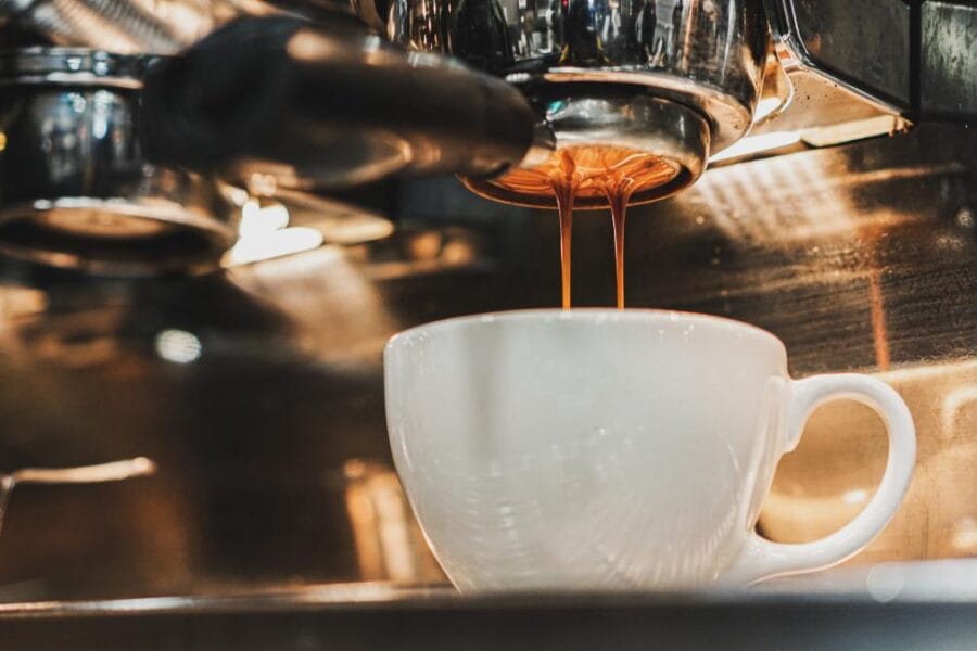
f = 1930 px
[request] How long is the cup rim please? Tell me briefly.
[reply] Around 9.3 centimeters long.
[request] How long is the cup handle at (870, 517) please? Tell me briefly.
[reply] Around 5.5 centimeters long.
[request] How long is the white ceramic cup at (614, 448) please? Tell me briefly.
[reply] Around 12.4 centimeters long.
